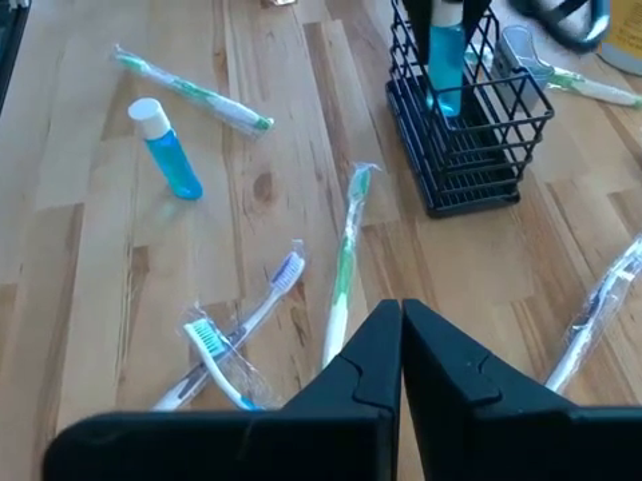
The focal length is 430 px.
Give me the range from the camera to the point at <431, 108>. Answer: Around 0.317 m.
what depth is the point at <456, 442> at Answer: Around 0.063 m.
Tell me if the point at <460, 198> is nearer to the camera than 0.67 m. Yes or no? Answer: Yes.
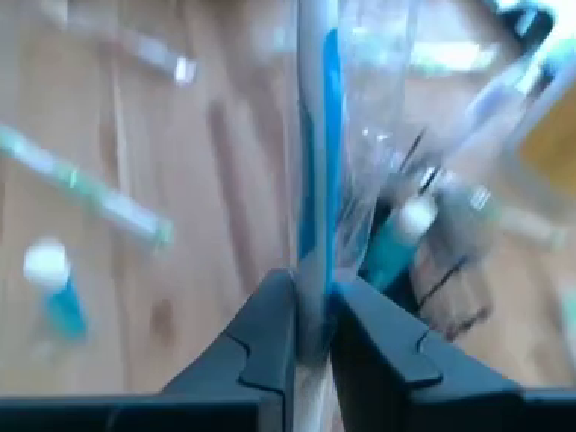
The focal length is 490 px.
Give me the range from the camera to the point at <237, 190>. Answer: Around 0.447 m.
what depth is the point at <155, 93> at Answer: Around 0.491 m.
Tell me if the point at <526, 212> is nearer to the camera than 0.3 m. Yes or no? Answer: No.
